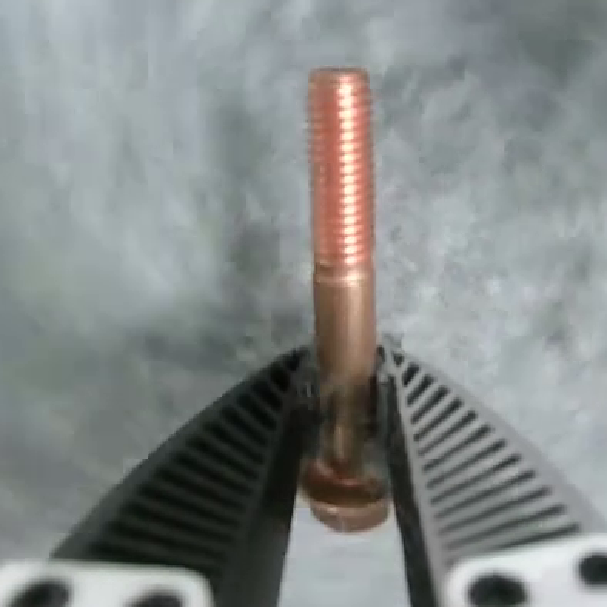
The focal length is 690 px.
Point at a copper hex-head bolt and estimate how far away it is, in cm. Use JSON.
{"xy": [347, 496], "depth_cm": 12.2}
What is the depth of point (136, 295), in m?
0.138
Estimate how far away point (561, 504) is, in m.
0.084
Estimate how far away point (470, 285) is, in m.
0.129
